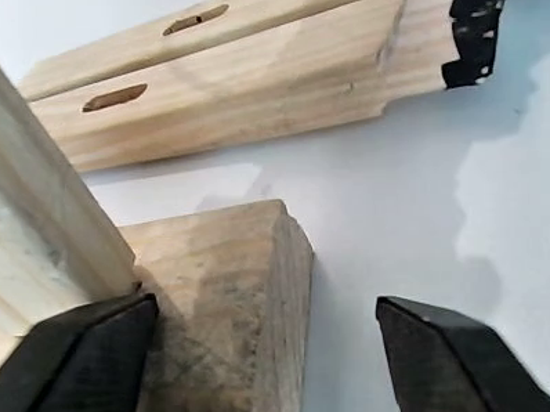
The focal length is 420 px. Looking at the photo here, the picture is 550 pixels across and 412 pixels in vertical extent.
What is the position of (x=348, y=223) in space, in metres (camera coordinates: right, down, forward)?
(0.024, 0.006, 0.140)

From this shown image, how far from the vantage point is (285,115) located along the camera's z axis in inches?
6.48

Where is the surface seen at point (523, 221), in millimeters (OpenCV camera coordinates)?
(69, 5, 120)

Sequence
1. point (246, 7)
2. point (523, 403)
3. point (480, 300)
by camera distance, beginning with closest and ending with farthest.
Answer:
point (523, 403) < point (480, 300) < point (246, 7)

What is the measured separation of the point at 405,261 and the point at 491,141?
0.169 feet

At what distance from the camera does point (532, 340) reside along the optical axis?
9.8cm

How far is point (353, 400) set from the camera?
0.330ft

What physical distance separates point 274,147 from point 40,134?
0.352 feet

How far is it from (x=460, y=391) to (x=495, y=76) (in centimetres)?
13.4

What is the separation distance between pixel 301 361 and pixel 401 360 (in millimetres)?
34

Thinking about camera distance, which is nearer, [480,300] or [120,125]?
[480,300]

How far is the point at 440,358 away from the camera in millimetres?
66

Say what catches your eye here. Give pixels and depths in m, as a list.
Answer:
- board [213, 331]: 0.087 m

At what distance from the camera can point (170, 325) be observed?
0.303 feet

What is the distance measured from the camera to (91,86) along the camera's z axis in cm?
21.5

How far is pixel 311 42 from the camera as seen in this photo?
0.538 ft

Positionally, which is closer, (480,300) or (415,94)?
(480,300)

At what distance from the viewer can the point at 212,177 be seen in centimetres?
18.2
